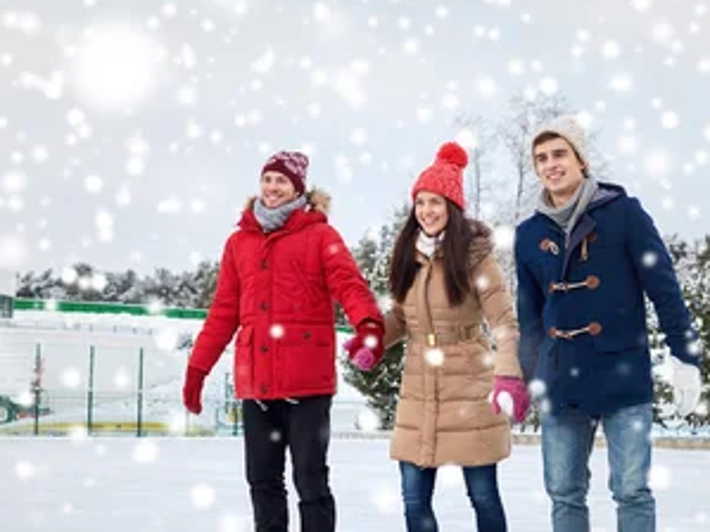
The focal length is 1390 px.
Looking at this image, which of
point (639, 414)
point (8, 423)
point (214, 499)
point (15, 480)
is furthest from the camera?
point (8, 423)

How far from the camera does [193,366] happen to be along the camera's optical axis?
5527 mm

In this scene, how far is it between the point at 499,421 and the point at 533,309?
418mm

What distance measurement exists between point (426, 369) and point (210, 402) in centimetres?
3182

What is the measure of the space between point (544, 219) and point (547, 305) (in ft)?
1.00

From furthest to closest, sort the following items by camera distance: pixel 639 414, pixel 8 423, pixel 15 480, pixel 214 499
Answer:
pixel 8 423, pixel 15 480, pixel 214 499, pixel 639 414

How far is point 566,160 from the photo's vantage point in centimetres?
486

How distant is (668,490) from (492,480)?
28.5 feet

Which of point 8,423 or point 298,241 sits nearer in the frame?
point 298,241

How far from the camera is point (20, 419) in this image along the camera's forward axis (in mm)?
32372

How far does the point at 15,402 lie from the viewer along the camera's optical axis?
31772 mm

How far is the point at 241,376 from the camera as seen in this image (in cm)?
531

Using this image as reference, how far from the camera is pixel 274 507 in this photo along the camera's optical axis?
17.6 ft

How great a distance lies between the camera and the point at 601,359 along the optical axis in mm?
4653

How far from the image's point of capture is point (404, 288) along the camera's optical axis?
5126mm

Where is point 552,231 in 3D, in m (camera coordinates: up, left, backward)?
(0.12, -0.69, -4.89)

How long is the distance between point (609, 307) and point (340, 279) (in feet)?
3.57

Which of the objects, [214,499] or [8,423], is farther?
[8,423]

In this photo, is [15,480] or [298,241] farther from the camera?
[15,480]

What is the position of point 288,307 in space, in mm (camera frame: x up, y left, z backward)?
(-157, 251, -5268)

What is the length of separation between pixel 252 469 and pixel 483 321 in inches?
43.3

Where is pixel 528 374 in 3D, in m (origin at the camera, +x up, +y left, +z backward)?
(-0.38, -0.61, -4.92)

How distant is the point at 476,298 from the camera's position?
500 cm
